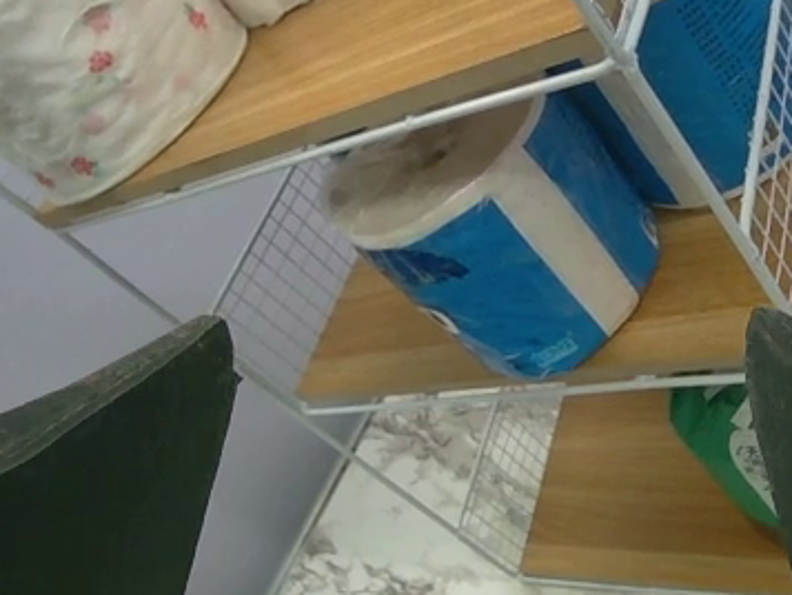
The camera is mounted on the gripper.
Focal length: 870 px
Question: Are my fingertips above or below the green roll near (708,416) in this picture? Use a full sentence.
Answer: The fingertips appear above the green roll near (708,416) in the picture.

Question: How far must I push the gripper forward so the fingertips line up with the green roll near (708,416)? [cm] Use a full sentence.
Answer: The approach depth from the fingertips to the green roll near (708,416) is about 13.6 cm.

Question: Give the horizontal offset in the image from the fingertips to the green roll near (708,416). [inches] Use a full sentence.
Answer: The lateral move that lines the hand up with the green roll near (708,416) is 4.2 in right.

